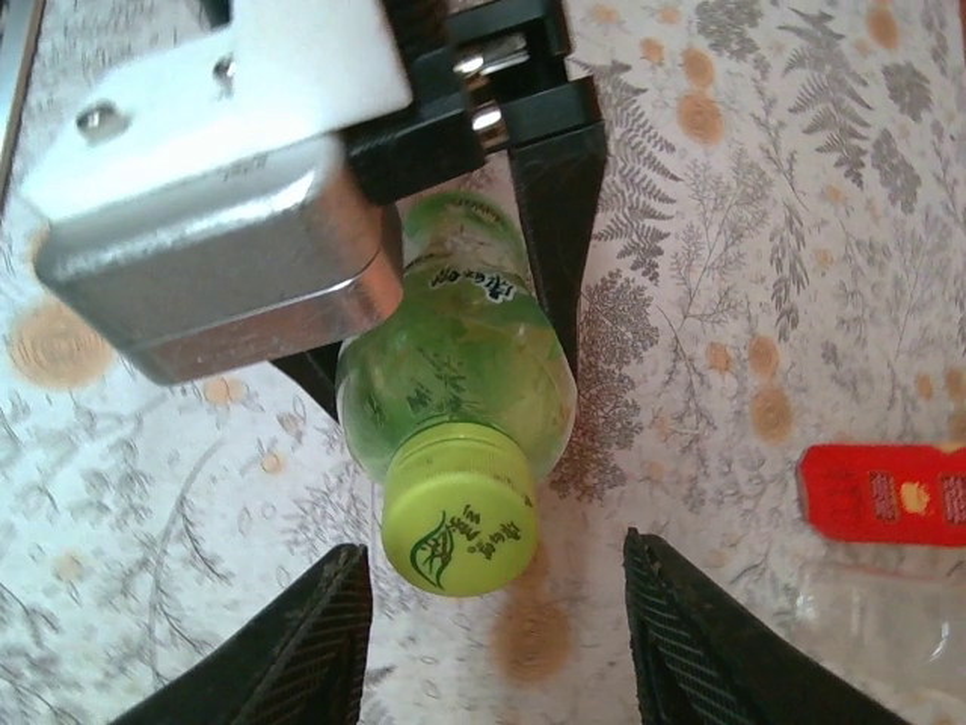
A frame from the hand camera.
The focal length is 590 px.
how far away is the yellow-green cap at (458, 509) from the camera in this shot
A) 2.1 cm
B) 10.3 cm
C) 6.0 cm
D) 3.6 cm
B

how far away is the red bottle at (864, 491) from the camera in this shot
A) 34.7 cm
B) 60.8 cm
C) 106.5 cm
A

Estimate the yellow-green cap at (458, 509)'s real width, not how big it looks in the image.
2.7 cm.

